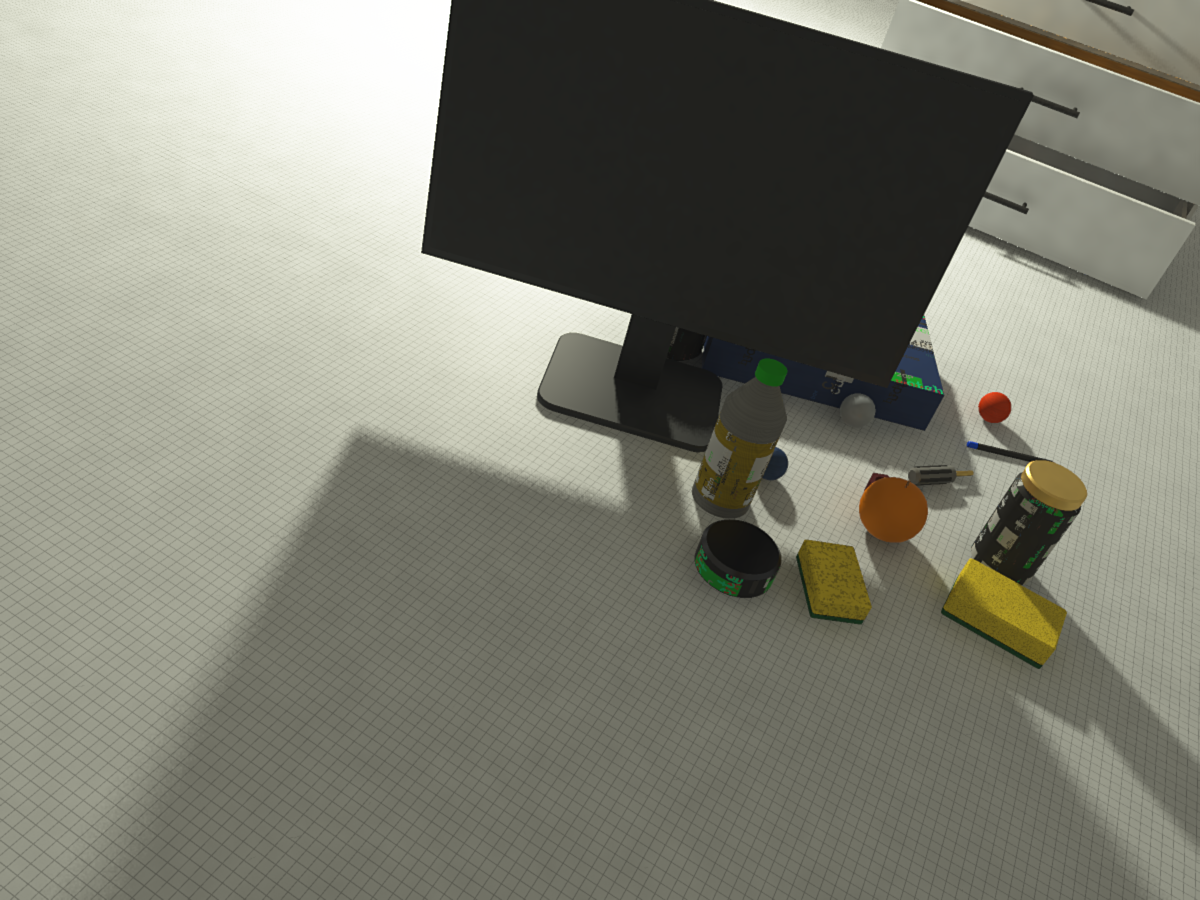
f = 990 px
If you measured straight from the ball @ (857, 410) to the pencil @ (1003, 452) with a ruler, what would you get (centimetres)?
21.9 cm
Determine the distance from the can @ (737, 558) to the point at (896, 507). (in centimetres)
20.7 cm
Quick sanity check: the pencil @ (1003, 452) more than 300 cm out from the camera?
no
camera to the point at (1066, 496) distance pls
(in centimetres)
102.7 cm
Say the depth of the ball @ (857, 410). (in centimetres)
125.1 cm
